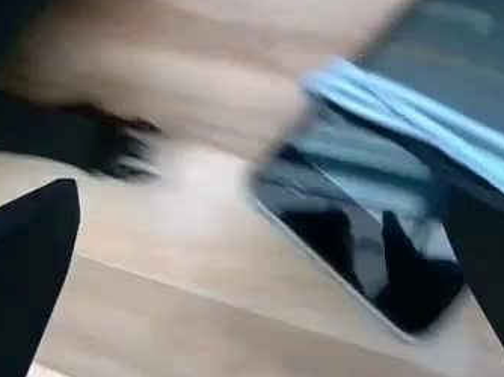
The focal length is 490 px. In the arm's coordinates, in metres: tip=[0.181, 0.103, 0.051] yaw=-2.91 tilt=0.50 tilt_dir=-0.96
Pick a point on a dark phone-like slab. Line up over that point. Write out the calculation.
Dark phone-like slab: pixel (464, 106)
Where the gripper would land: (289, 193)
Error right in the image: about 0.061 m
Error up in the image: about 0.032 m
Image right, in the arm's axes = (cos(yaw), sin(yaw)) = (cos(-2.91), sin(-2.91)) = (-0.973, -0.230)
Image up, in the arm's axes = (-sin(yaw), cos(yaw)) = (0.230, -0.973)
Move = error right * image right + error up * image up = 0.061 * (-0.973, -0.230) + 0.032 * (0.230, -0.973) = (-0.052, -0.045) m
New position = tip + move = (0.181, 0.103) + (-0.052, -0.045) = (0.129, 0.058) m
Length of the move = sqrt((-0.052)^2 + (-0.045)^2) = 0.069 m
Lined up before moving (within 0.02 m)? 0.069 >= 0.02, so no
